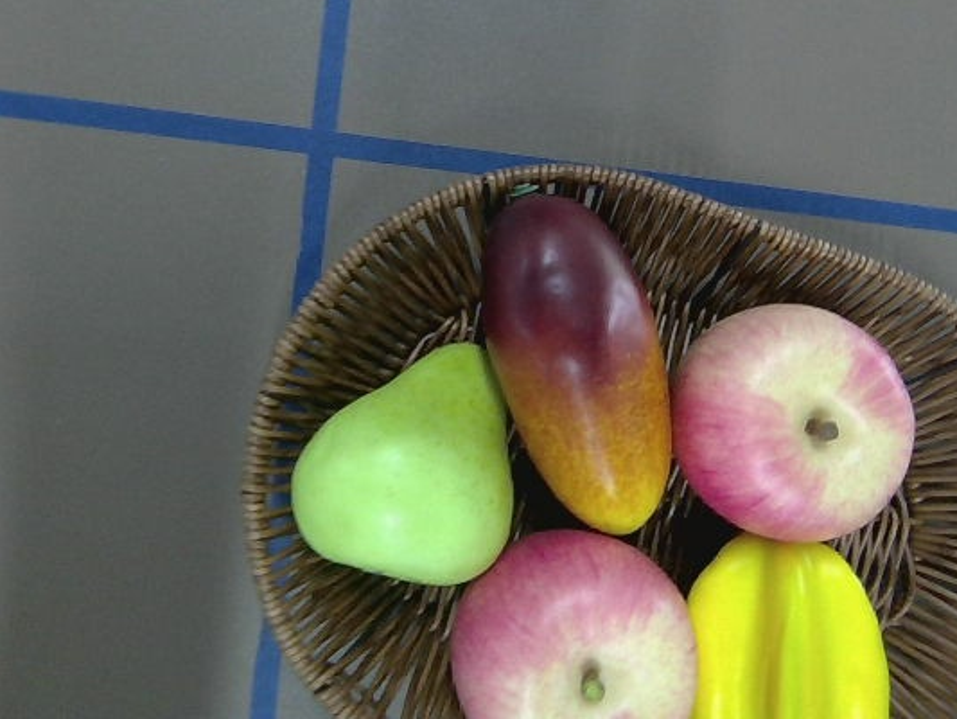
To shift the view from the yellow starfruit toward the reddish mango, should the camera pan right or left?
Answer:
Left
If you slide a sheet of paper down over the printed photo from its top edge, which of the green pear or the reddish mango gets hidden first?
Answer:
The reddish mango
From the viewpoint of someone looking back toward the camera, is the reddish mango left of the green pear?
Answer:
Yes
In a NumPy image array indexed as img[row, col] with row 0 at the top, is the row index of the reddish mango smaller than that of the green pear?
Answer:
Yes
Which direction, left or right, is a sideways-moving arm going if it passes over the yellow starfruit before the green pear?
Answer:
Left
